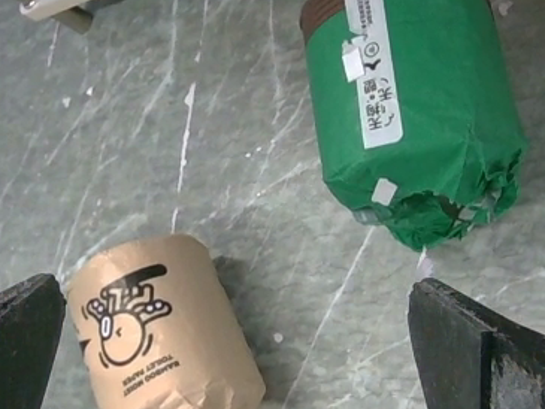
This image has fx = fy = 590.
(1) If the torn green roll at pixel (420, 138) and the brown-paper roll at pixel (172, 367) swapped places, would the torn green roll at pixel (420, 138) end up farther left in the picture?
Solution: Yes.
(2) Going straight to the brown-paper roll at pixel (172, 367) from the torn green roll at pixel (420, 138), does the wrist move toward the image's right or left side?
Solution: Left.
